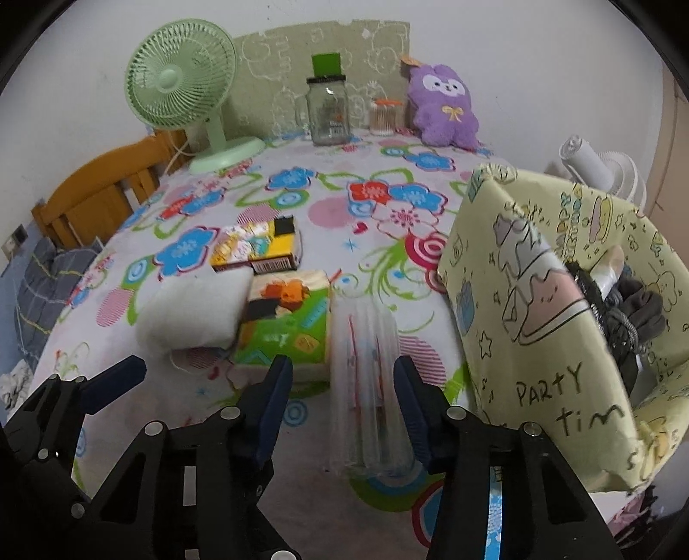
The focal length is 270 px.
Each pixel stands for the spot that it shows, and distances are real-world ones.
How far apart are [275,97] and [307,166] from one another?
0.28 metres

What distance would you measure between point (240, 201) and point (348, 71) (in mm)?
410

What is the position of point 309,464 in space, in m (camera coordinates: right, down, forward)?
(-0.017, 0.089, 0.118)

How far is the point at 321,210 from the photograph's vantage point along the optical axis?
0.903ft

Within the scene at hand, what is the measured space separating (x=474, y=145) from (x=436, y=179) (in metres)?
0.21

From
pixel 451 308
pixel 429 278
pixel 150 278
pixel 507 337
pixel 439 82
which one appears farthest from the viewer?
pixel 439 82

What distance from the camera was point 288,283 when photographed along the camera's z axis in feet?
0.57

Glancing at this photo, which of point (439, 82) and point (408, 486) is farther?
point (439, 82)

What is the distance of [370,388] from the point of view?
4.88 inches

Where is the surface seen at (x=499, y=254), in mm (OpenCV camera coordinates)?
(67, -18, 98)

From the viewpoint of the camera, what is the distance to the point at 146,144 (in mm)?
463

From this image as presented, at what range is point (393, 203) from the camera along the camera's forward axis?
27.6 cm

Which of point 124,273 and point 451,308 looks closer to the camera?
point 451,308

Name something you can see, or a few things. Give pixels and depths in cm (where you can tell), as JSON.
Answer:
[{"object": "white fan", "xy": [603, 168]}, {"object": "clear plastic packet", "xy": [366, 379]}, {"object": "yellow tissue pack", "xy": [259, 247], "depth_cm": 20.3}, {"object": "green tissue pack", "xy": [284, 327], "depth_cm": 14.9}]

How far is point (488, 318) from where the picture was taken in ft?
0.36

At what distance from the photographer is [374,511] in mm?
99

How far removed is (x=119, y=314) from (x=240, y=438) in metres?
0.24

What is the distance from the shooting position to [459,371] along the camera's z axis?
0.484 feet
